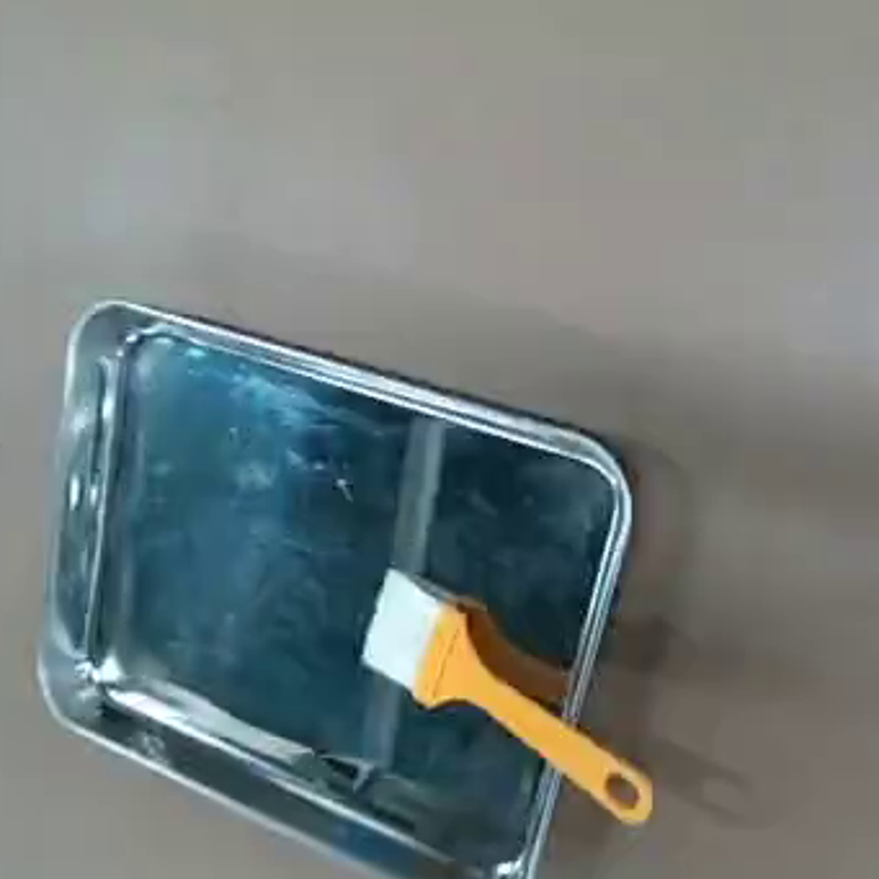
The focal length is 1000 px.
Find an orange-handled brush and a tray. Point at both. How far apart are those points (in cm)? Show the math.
Orange-handled brush: pixel (421, 648), depth ~ 40.9 cm
Tray: pixel (248, 480), depth ~ 43.9 cm
Difference in the image plane ~ 10.7 cm
Depth difference = 43.9 - 40.9 = 3.0 cm
Total distance = sqrt(difference in the image plane**2 + depth difference**2) = sqrt(10.7**2 + 3.0**2) = 11.1 cm
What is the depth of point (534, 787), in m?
0.412
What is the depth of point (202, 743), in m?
0.473
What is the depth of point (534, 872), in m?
0.407
